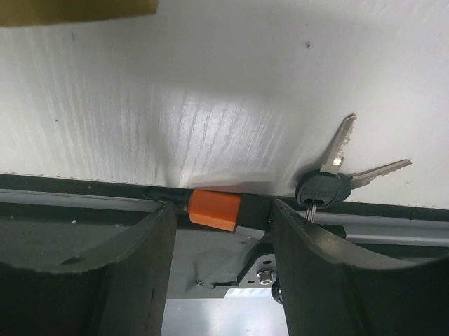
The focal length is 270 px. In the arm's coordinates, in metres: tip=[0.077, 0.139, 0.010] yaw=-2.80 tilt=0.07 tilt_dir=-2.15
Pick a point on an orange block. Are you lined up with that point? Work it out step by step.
Orange block: at (214, 209)
Where the gripper would land: (222, 203)
Gap right in the picture: about -0.005 m
Gap up in the picture: about 0.005 m (measured in the arm's xy plane; from this camera angle, the point appears below the landing spot)
Picture right, in the arm's axes = (cos(yaw), sin(yaw)) = (cos(-2.80), sin(-2.80)) = (-0.942, -0.335)
Picture up, in the arm's axes = (-sin(yaw), cos(yaw)) = (0.335, -0.942)
Move = gap right * picture right + gap up * picture up = -0.005 * (-0.942, -0.335) + 0.005 * (0.335, -0.942) = (0.006, -0.003) m
Target = tip + move = (0.077, 0.139) + (0.006, -0.003) = (0.083, 0.136) m
Length of the move = sqrt(0.006^2 + (-0.003)^2) = 0.007 m
Lined up (within 0.02 m)? 0.007 < 0.02, so yes
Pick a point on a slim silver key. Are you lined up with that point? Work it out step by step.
Slim silver key: at (332, 164)
Where the gripper would land: (222, 203)
Gap right in the picture: about 0.056 m
Gap up in the picture: about 0.025 m
Picture right, in the arm's axes = (cos(yaw), sin(yaw)) = (cos(-2.80), sin(-2.80)) = (-0.942, -0.335)
Picture up, in the arm's axes = (-sin(yaw), cos(yaw)) = (0.335, -0.942)
Move = gap right * picture right + gap up * picture up = 0.056 * (-0.942, -0.335) + 0.025 * (0.335, -0.942) = (-0.044, -0.042) m
Target = tip + move = (0.077, 0.139) + (-0.044, -0.042) = (0.033, 0.097) m
Length of the move = sqrt((-0.044)^2 + (-0.042)^2) = 0.061 m
Lined up (within 0.02 m)? 0.061 >= 0.02, so no
